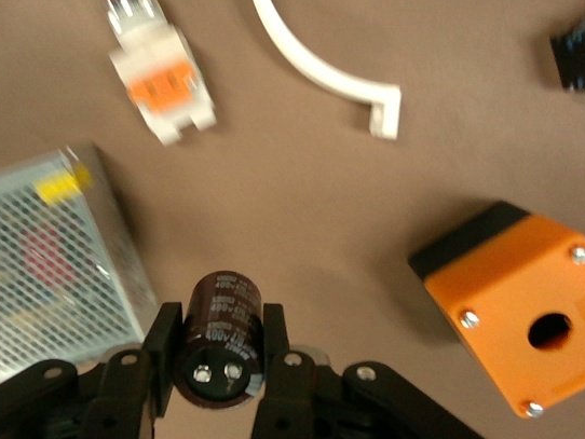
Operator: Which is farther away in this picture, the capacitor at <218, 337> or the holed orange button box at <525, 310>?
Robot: The holed orange button box
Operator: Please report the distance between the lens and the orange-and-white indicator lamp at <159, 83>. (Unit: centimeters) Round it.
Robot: 21 cm
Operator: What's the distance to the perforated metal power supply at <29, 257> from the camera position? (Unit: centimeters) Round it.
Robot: 22 cm
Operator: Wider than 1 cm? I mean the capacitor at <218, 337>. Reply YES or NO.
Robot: YES
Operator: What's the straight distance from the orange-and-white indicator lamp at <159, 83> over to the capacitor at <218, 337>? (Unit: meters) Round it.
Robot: 0.13 m
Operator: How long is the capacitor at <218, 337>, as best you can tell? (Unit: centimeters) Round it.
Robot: 5 cm
